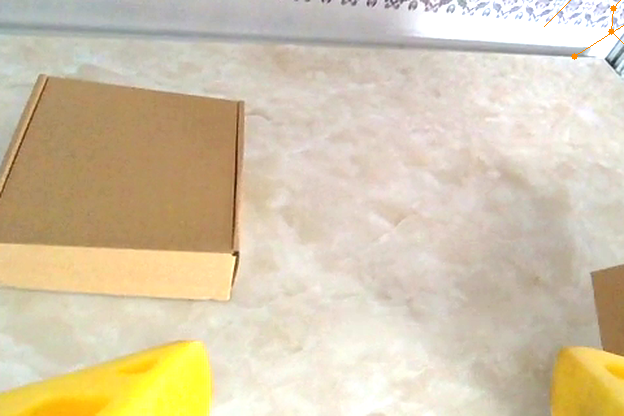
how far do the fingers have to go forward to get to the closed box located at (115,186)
237 millimeters

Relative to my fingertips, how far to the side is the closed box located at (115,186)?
179 millimeters to the left

